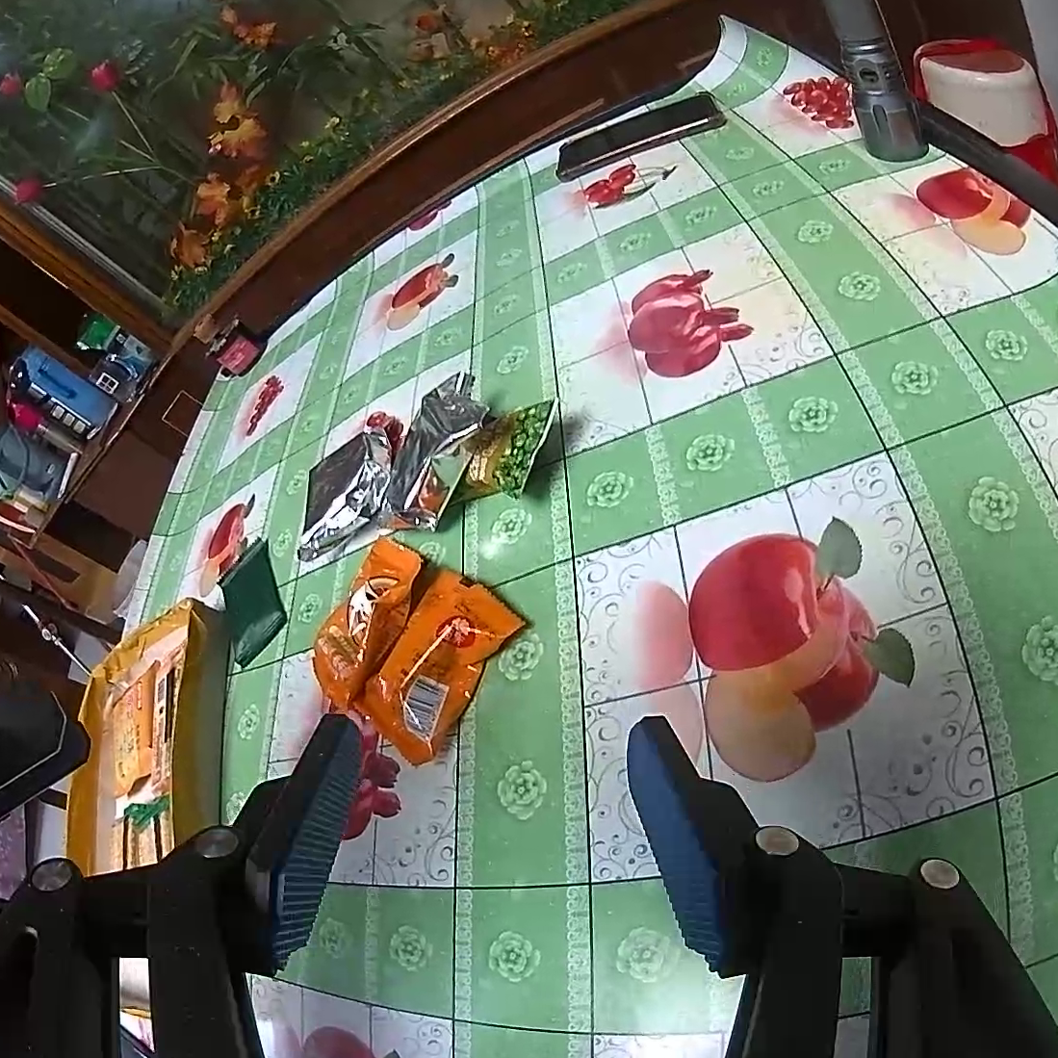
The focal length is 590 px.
After a horizontal flip of the picture, which one should I tell a viewer is the leftmost, the phone at column 673, row 121 or the orange snack packet at column 422, row 691? The phone.
When handing tools across in bottom-to-top image order, which of the phone at column 673, row 121 or the orange snack packet at column 422, row 691 passes over first? The orange snack packet.
Would a gripper moving from the orange snack packet at column 422, row 691 to the phone at column 673, row 121 need to go leftward in the frame? No.
